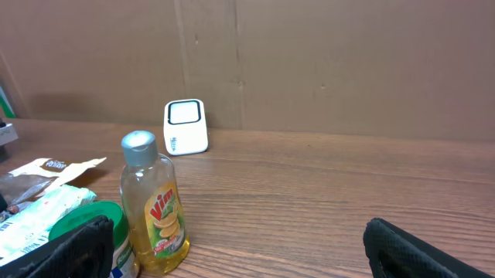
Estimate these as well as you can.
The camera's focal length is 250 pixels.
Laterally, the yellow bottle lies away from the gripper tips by 9.3 cm to the left.
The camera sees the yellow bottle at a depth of 24.8 cm.
